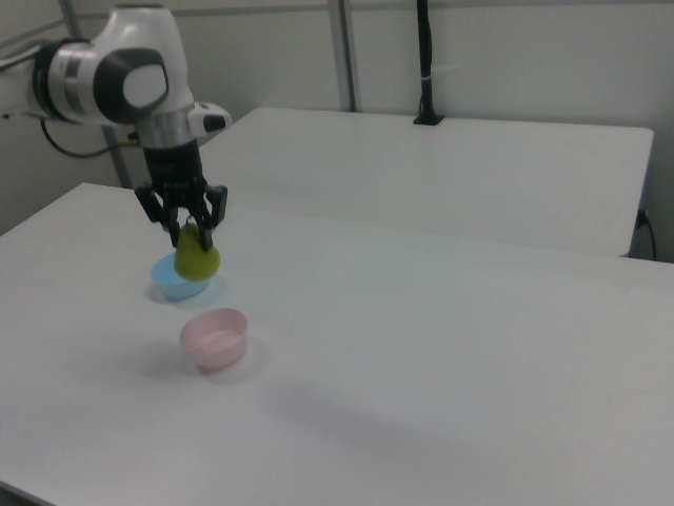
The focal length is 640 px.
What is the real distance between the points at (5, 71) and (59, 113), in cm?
7.3
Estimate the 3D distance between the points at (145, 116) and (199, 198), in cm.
14.5
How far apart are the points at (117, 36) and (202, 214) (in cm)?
29.3
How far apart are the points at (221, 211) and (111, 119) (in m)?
0.238
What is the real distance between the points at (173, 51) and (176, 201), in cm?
22.3
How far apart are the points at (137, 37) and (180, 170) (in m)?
0.189
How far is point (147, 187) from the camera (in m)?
0.951
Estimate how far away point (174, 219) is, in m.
0.980
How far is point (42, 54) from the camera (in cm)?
76.8
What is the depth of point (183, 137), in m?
0.868
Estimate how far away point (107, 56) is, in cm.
73.5
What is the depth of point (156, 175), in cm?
89.7
